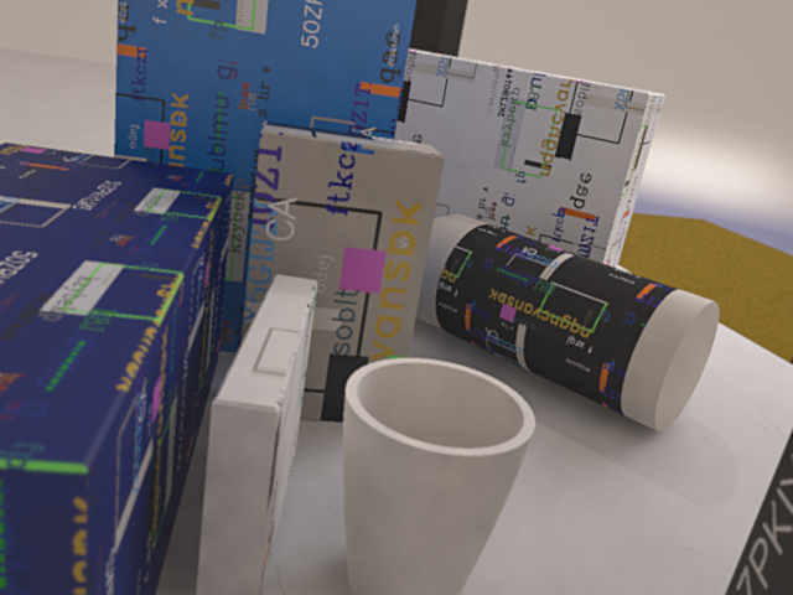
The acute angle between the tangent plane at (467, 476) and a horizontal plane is 86°.
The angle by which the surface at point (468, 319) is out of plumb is 17°.
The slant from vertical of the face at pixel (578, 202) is 0°.
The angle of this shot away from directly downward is 70°.
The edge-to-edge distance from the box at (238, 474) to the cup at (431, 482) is 1.4 centimeters.
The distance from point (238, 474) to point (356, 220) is 11.2 centimeters.
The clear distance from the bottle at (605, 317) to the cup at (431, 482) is 11.2 centimeters.
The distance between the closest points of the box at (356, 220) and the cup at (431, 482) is 5.7 centimeters.
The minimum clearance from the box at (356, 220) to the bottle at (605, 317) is 5.9 centimeters.
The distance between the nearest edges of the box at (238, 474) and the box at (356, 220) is 1.7 centimeters.
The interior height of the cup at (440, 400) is 5.3 centimeters.
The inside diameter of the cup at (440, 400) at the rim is 4.3 centimeters.
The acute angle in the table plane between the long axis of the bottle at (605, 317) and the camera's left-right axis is 41°.
